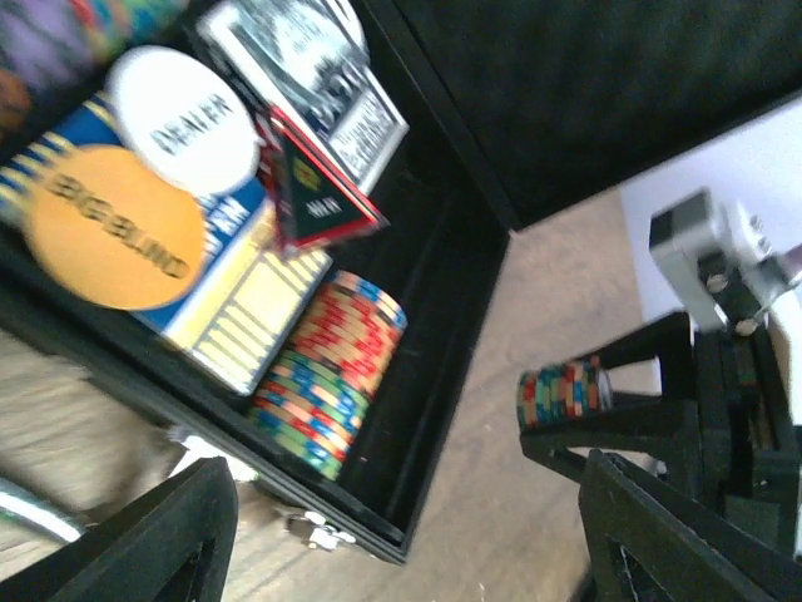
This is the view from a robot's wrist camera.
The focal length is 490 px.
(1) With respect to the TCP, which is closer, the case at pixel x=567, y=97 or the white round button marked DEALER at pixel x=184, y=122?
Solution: the white round button marked DEALER
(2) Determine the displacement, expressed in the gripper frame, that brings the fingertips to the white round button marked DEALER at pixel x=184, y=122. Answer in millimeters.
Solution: 71 millimeters left, 59 millimeters up and 93 millimeters forward
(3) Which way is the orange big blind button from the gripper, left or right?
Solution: left
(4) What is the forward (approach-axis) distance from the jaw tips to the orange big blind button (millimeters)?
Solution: 62 millimeters
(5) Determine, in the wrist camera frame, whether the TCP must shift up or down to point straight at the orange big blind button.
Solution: up
